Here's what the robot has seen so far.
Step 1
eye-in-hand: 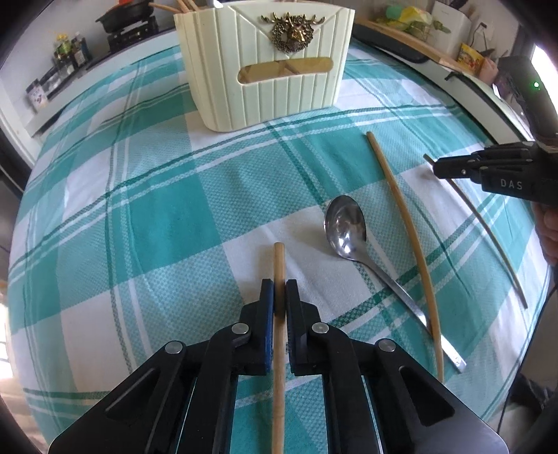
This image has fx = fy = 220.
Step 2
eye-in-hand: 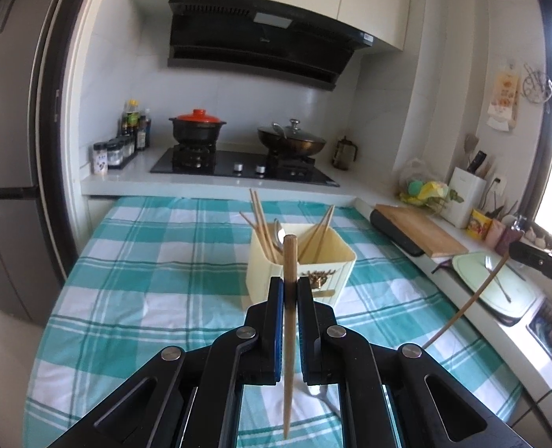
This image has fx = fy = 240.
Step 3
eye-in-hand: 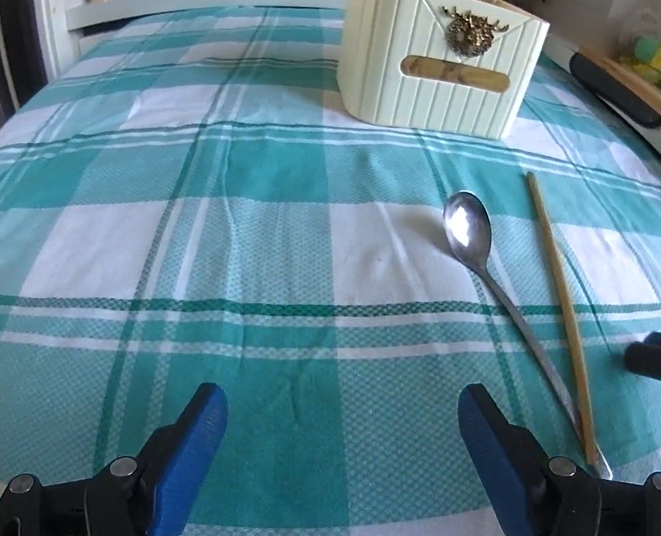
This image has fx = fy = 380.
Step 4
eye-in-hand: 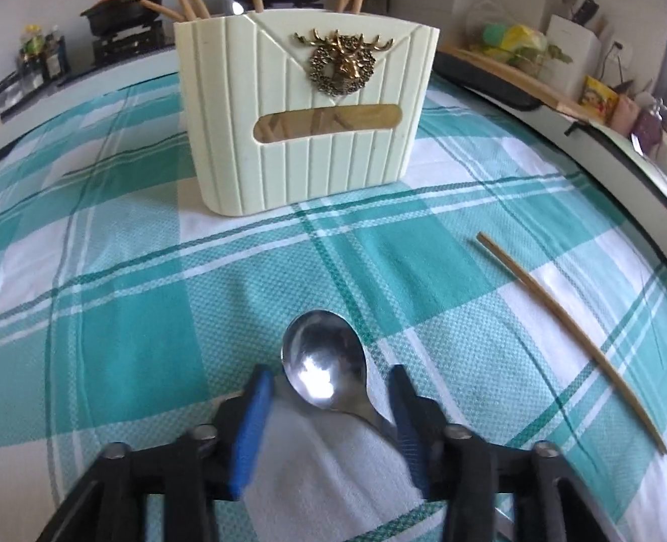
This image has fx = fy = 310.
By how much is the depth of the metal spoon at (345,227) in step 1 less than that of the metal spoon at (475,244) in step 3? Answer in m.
0.075
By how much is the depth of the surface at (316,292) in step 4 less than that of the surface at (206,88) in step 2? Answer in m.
0.913
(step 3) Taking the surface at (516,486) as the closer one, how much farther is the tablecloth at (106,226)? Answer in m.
0.131
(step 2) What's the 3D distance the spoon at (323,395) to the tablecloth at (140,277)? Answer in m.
0.380
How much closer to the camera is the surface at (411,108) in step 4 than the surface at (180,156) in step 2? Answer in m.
0.715
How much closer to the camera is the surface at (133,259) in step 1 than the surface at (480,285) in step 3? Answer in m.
0.063
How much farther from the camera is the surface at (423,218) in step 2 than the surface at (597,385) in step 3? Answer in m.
0.622
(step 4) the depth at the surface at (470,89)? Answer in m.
0.468
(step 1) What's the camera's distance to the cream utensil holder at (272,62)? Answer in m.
0.139
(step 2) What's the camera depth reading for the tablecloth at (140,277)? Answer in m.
0.412
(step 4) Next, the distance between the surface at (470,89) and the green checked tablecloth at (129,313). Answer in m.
0.611
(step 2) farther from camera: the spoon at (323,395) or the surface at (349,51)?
surface at (349,51)
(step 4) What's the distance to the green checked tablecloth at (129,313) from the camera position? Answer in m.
0.137
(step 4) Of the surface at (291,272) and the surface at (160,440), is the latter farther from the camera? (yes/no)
No
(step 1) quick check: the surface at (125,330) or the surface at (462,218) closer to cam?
surface at (125,330)
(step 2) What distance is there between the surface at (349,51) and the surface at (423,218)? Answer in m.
0.878
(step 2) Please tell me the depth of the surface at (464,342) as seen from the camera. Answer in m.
0.360
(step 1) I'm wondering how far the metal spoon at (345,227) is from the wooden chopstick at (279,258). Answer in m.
0.045
